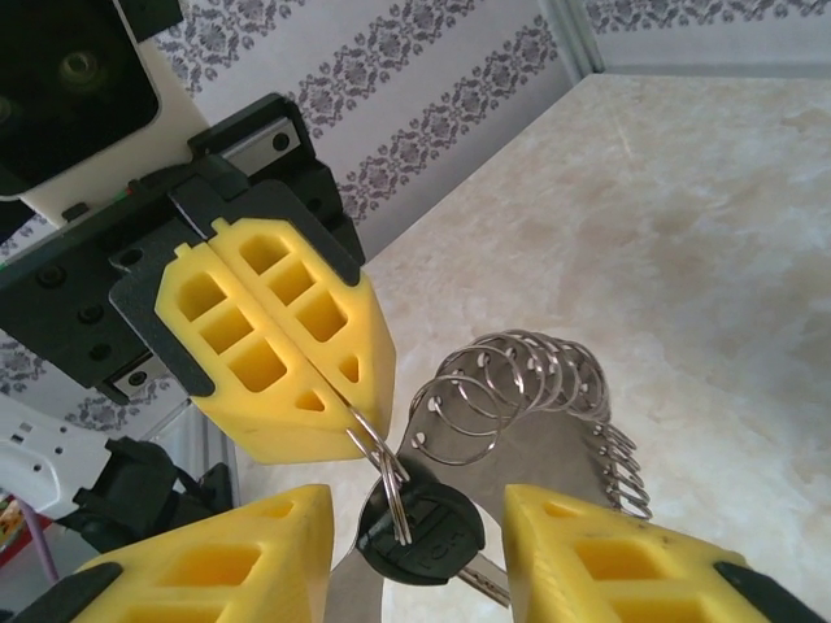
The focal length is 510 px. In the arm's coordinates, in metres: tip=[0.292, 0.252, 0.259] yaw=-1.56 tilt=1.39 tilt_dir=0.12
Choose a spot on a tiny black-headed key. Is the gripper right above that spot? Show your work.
Tiny black-headed key: at (446, 522)
Going straight down, the gripper lands: below the image
Gap right in the image ≈ -0.010 m
Gap up in the image ≈ 0.014 m
Image right, in the arm's axes = (cos(yaw), sin(yaw)) = (cos(-1.56), sin(-1.56)) = (0.011, -1.000)
Image up, in the arm's axes = (-sin(yaw), cos(yaw)) = (1.000, 0.011)
Move = gap right × image right + gap up × image up = -0.010 × (0.011, -1.000) + 0.014 × (1.000, 0.011) = (0.014, 0.010) m
Target = tip + move = (0.292, 0.252) + (0.014, 0.010) = (0.306, 0.262) m
Distance to move = √(0.014² + 0.010²) = 0.017 m
Lined up (within 0.02 m)? 0.017 < 0.02, so yes
